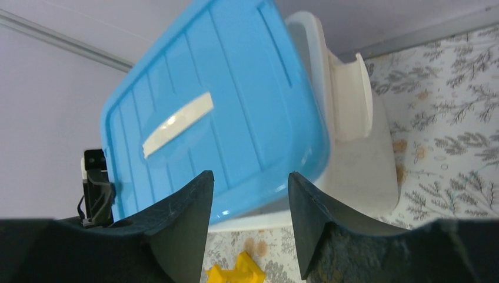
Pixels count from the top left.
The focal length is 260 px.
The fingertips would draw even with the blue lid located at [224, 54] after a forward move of 145 mm.
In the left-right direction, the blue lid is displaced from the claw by 26 mm left.
